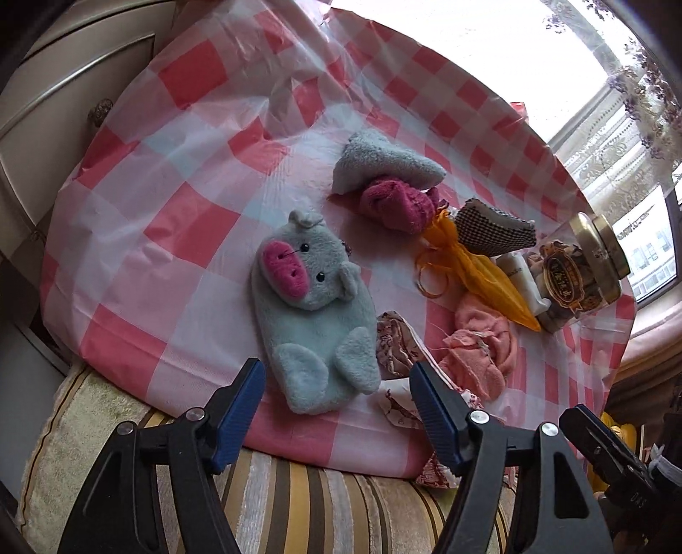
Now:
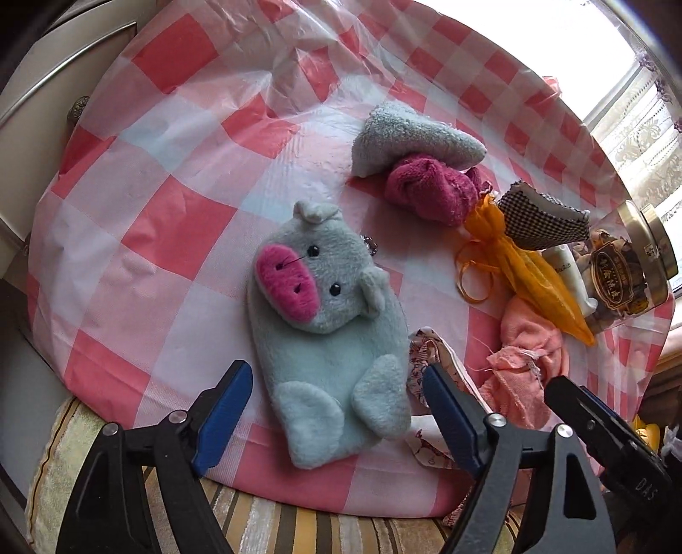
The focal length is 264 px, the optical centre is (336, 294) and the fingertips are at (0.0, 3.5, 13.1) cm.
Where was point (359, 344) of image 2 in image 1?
[338, 320]
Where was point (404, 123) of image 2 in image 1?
[377, 151]
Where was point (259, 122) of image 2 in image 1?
[257, 142]
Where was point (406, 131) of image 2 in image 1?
[378, 157]
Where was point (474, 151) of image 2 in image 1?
[435, 174]
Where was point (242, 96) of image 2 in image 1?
[245, 119]
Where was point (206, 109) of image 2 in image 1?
[215, 128]
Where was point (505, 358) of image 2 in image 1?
[458, 338]
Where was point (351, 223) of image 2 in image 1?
[331, 230]
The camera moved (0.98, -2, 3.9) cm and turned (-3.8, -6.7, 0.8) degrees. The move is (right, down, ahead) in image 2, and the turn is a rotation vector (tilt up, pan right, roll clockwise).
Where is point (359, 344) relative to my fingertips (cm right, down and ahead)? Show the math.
Match in image 1: (338, 320)
Lens distortion: small
Without the rotation = (338, 320) rotated by (3.8, 6.7, -0.8) degrees = (369, 302)
Disparity in y = 302 - 344 = -42 px
Pixels from centre = 302 - 294 = 8 px
Depth = (focal length * move down - pixels from centre * move ahead) / disparity = (264 * (-2) - 8 * 3.9) / (-42) = (-528 - 31.2) / (-42) = -559.2 / (-42) = 13.3 cm
Right of the camera = (x - centre x) * depth / focal length = (359 - 336) * 13.3 / 264 = 1.2 cm
Down from the camera = (y - centre y) * depth / focal length = (344 - 294) * 13.3 / 264 = 2.5 cm
From the fingertips = (right, down, depth) - fingertips = (1.2, 2.5, 13.3) - (0.0, 3.5, 13.1) = (1.2, -1.0, 0.2) cm
Between the fingers? yes
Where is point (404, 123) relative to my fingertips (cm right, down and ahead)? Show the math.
Match in image 1: (377, 151)
Lens distortion: too large to triangulate
Depth by eye: about 15.7 cm
Right of the camera: about 5.0 cm
Down from the camera: about -12.4 cm
From the fingertips = (right, down, depth) - fingertips = (5.0, -12.4, 15.7) - (0.0, 3.5, 13.1) = (5.0, -15.9, 2.6) cm
Between the fingers? no
